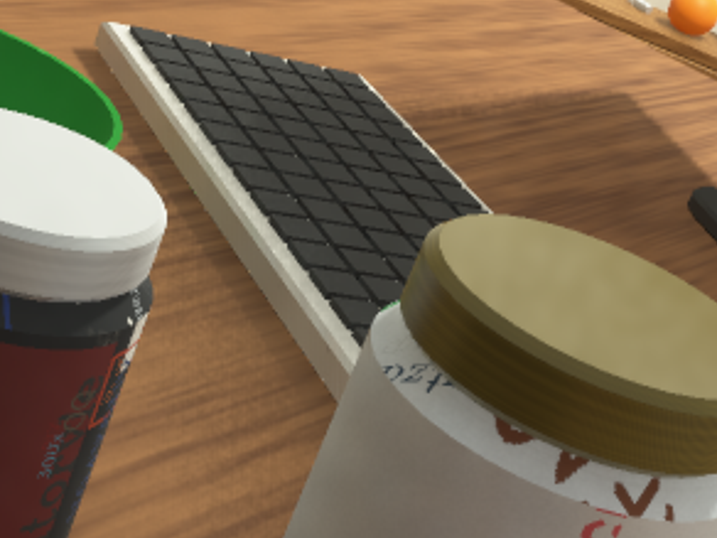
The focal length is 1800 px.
The real-world distance between the spot at pixel column 185, row 195 and the spot at pixel column 101, row 313 is approximately 291 millimeters.
Checking the spot at pixel column 35, row 89 against the spot at pixel column 30, row 237, the farther from the camera turns out to be the spot at pixel column 35, row 89.
Measured from the camera, the spot at pixel column 133, row 202 is 375 millimeters away.
